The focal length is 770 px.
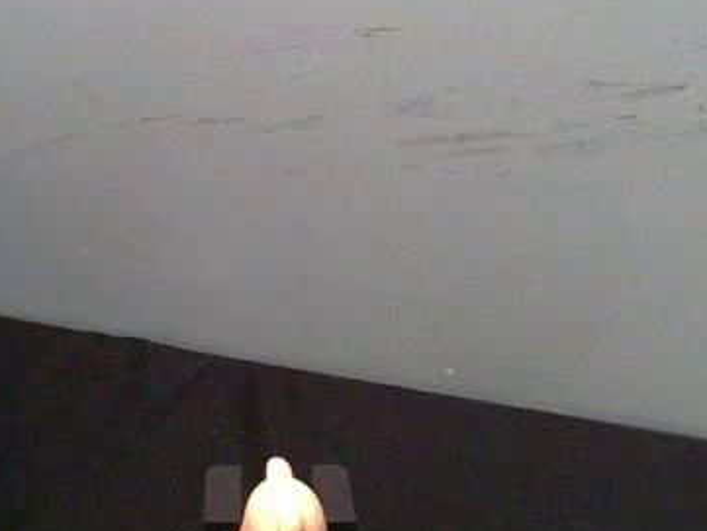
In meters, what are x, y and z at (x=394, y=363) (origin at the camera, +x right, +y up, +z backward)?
(0.025, -0.062, -0.498)

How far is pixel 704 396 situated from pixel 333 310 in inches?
8.19

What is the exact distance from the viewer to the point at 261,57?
1.417 feet

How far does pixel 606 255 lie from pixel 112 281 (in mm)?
362

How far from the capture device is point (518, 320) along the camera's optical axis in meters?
0.443

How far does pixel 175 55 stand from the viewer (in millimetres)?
457

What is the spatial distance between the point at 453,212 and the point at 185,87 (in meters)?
0.180

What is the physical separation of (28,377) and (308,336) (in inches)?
8.97

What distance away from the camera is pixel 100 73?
49.0 centimetres

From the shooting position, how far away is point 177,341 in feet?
1.915

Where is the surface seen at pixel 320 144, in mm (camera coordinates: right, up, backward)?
(-20, 70, -443)

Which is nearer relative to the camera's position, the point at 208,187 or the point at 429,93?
the point at 429,93

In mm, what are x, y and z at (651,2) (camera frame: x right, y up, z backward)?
(123, 110, -340)

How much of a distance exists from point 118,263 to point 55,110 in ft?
0.406

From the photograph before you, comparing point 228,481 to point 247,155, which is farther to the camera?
point 247,155

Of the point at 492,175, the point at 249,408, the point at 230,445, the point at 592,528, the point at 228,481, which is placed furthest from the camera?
the point at 249,408

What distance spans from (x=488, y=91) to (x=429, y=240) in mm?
93

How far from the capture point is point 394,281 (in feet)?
1.534

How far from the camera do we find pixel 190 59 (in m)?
0.454

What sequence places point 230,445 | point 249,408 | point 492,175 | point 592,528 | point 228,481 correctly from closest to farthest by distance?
point 228,481, point 592,528, point 492,175, point 230,445, point 249,408

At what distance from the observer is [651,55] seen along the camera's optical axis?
35.0cm

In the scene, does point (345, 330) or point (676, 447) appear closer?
point (676, 447)

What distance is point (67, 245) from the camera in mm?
591
